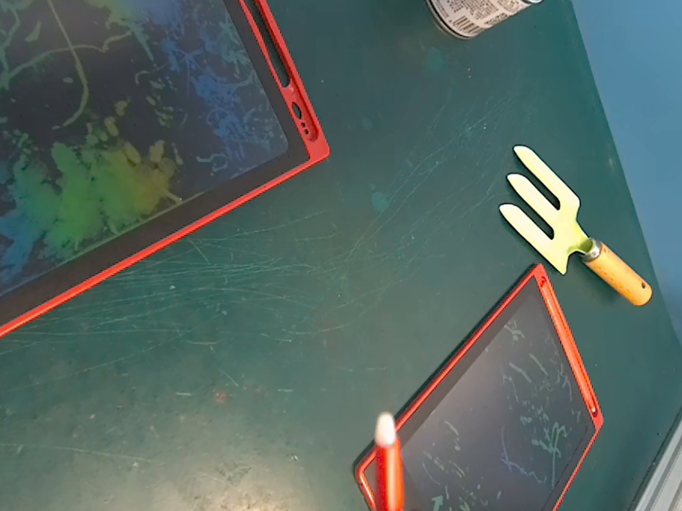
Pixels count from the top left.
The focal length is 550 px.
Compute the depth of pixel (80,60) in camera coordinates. About 23.1 centimeters.
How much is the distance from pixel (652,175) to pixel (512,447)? About 33.5 centimeters.
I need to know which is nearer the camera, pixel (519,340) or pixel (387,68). Pixel (387,68).
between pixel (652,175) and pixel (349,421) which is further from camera Pixel (652,175).
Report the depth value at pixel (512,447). About 37.6 centimeters.
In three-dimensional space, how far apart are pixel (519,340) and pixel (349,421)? About 15.9 centimeters.
